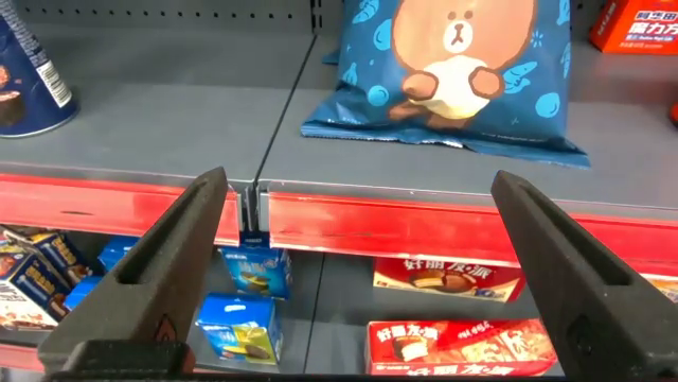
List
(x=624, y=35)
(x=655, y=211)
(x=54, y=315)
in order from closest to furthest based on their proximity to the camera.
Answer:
(x=655, y=211) → (x=624, y=35) → (x=54, y=315)

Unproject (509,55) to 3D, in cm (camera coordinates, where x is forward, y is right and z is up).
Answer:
(24.4, 12.2, 9.6)

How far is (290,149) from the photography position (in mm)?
289

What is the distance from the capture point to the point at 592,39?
42.7cm

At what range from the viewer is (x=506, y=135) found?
0.897ft

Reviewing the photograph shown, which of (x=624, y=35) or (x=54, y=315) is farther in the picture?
(x=54, y=315)

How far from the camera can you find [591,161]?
0.266 metres

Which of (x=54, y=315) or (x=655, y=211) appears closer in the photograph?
(x=655, y=211)

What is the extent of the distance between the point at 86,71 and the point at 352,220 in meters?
0.361

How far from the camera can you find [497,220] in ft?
0.770

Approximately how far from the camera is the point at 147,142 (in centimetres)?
29.3

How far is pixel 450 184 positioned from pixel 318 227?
0.102m

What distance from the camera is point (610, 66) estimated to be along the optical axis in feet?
1.278

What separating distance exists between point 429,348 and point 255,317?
0.807ft

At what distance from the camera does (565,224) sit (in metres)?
0.092

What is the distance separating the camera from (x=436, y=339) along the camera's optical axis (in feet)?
1.594

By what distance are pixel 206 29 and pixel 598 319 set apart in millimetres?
531

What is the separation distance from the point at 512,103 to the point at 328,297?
1.656 feet

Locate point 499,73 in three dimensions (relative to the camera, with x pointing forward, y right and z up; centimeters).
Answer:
(24.8, 11.7, 8.5)

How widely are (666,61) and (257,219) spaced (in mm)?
494

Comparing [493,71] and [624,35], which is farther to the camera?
[624,35]

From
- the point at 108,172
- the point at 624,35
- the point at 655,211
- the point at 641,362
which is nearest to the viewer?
the point at 641,362

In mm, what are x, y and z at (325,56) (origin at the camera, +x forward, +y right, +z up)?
(409, -14, 159)
